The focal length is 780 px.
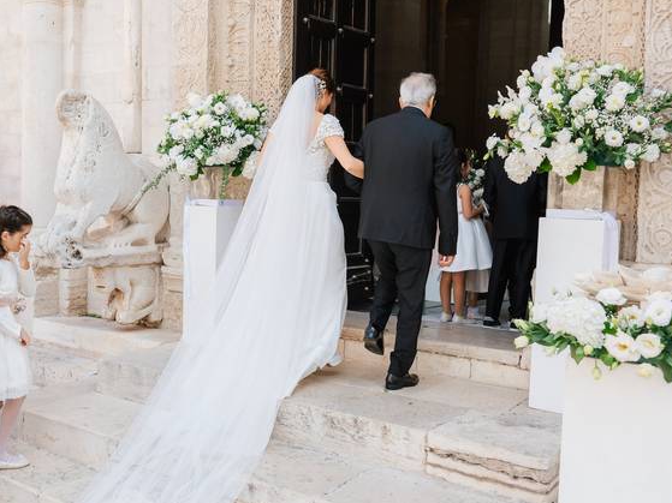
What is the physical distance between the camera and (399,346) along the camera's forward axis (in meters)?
4.55

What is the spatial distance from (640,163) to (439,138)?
113cm

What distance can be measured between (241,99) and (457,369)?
241 cm

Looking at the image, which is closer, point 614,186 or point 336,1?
point 614,186

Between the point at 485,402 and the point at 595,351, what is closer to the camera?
the point at 595,351

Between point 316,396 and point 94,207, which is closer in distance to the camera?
point 316,396

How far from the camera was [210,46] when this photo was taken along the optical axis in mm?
6192

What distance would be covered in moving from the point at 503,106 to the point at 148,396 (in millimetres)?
2682

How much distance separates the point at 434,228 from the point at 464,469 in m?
1.41

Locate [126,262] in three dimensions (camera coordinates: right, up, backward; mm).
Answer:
(-1636, -85, -5967)

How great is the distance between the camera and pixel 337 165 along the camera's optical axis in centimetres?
653

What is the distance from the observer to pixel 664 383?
7.68 feet

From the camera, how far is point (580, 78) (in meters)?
4.17

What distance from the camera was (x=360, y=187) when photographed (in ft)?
20.4

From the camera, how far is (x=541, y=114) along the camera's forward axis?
4.22 meters

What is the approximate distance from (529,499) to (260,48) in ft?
13.3

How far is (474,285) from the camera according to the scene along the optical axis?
21.2ft

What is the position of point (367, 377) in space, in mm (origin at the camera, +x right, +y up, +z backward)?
(185, -776, -4863)

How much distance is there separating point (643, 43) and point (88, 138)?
3729 mm

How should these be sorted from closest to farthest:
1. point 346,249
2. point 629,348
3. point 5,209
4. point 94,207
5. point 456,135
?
point 629,348 → point 5,209 → point 94,207 → point 346,249 → point 456,135

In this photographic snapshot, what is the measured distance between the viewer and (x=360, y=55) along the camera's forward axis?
7.01 metres

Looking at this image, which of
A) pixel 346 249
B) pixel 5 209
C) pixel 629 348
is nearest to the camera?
pixel 629 348

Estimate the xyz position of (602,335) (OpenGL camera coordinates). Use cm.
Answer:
(75, -24, -232)
